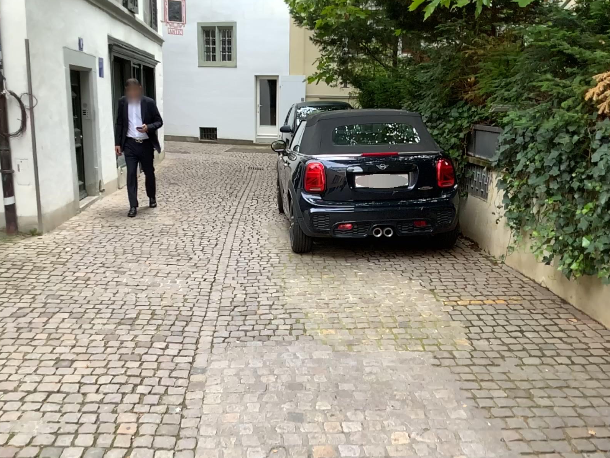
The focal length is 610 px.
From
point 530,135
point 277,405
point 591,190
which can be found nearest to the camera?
point 277,405

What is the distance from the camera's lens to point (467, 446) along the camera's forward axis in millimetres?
2751

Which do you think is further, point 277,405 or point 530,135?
point 530,135

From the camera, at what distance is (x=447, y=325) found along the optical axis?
169 inches

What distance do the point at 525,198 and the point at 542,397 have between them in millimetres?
1926

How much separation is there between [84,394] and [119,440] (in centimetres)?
52

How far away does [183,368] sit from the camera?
352 cm

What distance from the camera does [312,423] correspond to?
2930mm

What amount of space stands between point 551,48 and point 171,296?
3.36 meters

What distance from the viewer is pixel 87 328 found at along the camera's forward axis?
13.3 ft

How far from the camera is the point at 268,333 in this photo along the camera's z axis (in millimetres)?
4090

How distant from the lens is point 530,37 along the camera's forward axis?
4546 millimetres

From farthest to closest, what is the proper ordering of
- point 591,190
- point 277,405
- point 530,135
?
point 530,135
point 591,190
point 277,405

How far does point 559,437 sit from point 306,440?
1171 millimetres

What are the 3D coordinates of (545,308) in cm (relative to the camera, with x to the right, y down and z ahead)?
(180, 59, 465)

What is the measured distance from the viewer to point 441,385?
3354 millimetres

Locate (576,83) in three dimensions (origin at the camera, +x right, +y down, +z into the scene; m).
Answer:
(1.75, -0.93, 4.04)

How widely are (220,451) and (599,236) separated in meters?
2.61

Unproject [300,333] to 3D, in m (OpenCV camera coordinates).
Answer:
(-0.03, 0.71, 4.10)

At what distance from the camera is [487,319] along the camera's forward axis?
14.4 feet

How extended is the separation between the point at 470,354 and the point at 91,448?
2.29 m
